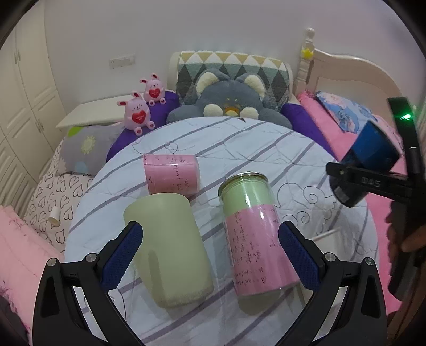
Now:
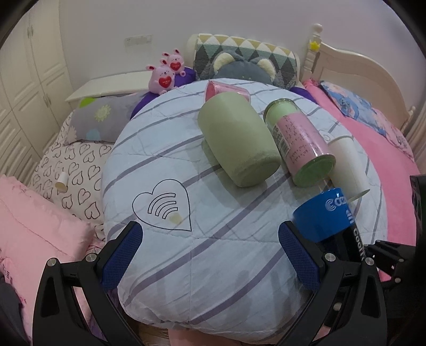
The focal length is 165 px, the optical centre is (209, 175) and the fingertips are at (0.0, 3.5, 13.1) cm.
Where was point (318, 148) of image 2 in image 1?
[265, 280]
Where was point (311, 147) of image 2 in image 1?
[257, 277]
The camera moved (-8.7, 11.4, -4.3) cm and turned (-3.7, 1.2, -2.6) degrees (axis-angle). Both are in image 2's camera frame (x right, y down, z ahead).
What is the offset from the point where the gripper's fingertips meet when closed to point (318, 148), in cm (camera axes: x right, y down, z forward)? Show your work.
In image 1: (265, 280)
Lens distortion: too large to triangulate
Depth ≈ 16.2 cm
Right of the camera ≈ 12.9 cm
Down from the camera ≈ -3.1 cm
Offset = (right, down, depth) − fingertips = (12.9, -3.1, 16.2) − (0.0, 3.5, 13.1) = (12.9, -6.6, 3.1) cm
If I closed now, would that point be between the fingertips? no
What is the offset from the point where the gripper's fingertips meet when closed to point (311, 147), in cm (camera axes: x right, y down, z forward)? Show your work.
In image 1: (257, 277)
Lens distortion: too large to triangulate
Depth ≈ 16.6 cm
Right of the camera ≈ 12.1 cm
Down from the camera ≈ -3.2 cm
Offset = (right, down, depth) − fingertips = (12.1, -3.2, 16.6) − (0.0, 3.5, 13.1) = (12.1, -6.7, 3.5) cm
If I closed now, would that point be between the fingertips? no
